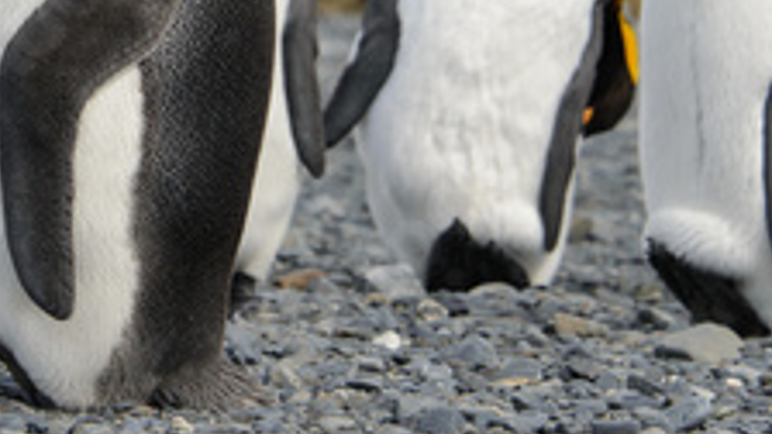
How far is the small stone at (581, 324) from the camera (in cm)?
860.9
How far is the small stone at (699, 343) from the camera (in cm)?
809.4
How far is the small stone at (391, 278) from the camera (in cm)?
996.1
